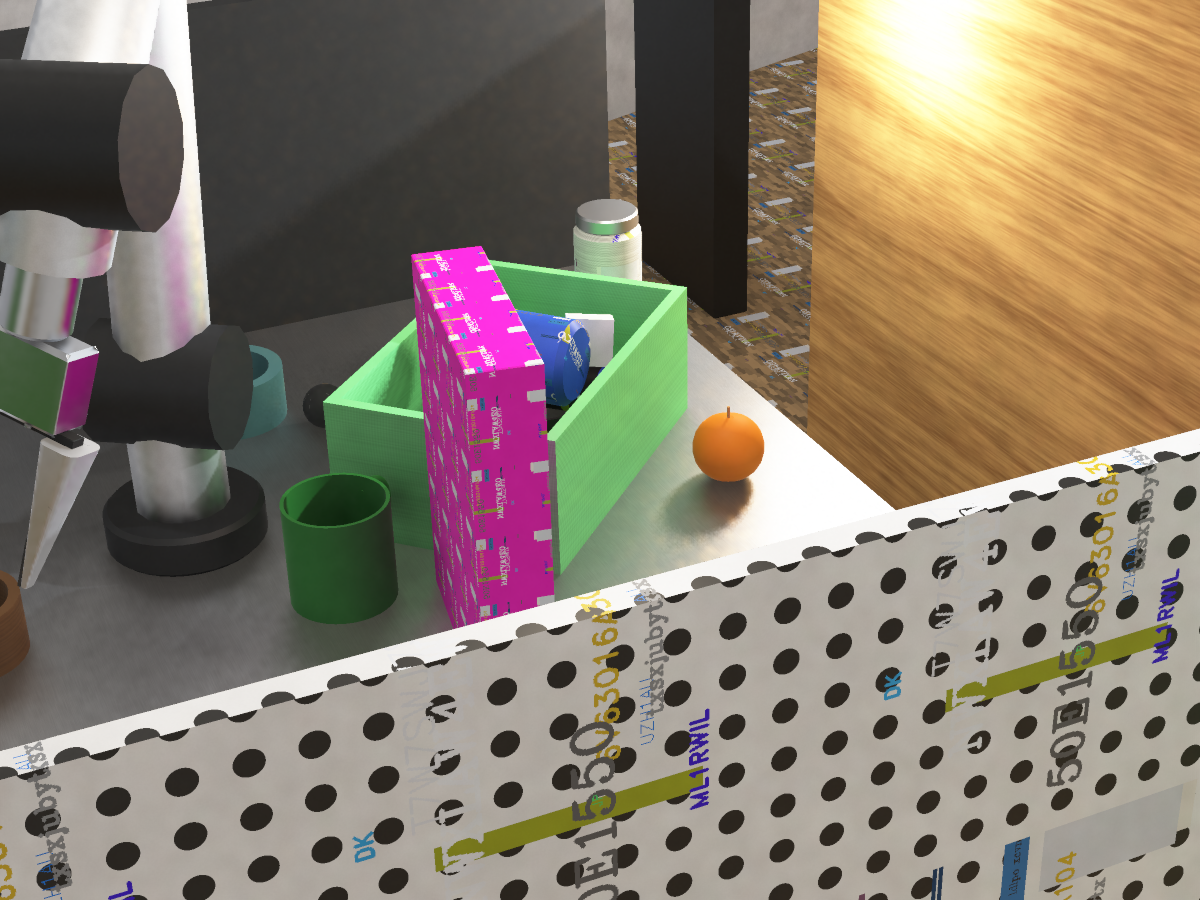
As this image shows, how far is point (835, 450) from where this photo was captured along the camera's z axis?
2.314 metres

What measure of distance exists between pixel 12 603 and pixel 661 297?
0.620 meters

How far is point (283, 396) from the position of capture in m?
1.817

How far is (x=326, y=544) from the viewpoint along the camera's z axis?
1491 mm

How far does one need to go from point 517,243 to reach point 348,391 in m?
0.510

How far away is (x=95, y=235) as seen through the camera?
3.926 feet

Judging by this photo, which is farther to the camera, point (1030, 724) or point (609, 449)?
point (609, 449)

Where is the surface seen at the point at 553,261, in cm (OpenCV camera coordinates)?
(-4.9, -19.8, 209.9)

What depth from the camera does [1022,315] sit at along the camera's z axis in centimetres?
190.1

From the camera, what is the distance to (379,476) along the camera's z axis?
5.175ft

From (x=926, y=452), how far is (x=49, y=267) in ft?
3.795

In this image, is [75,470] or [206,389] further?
[206,389]

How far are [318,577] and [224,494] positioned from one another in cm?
15.3

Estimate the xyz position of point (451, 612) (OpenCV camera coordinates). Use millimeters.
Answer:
(-112, 123, 1510)

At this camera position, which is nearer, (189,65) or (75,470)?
(75,470)

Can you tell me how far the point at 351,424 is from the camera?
158.8cm

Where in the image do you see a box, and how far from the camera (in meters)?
(482, 440), 1.296 meters

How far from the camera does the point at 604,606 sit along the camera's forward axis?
0.934 m
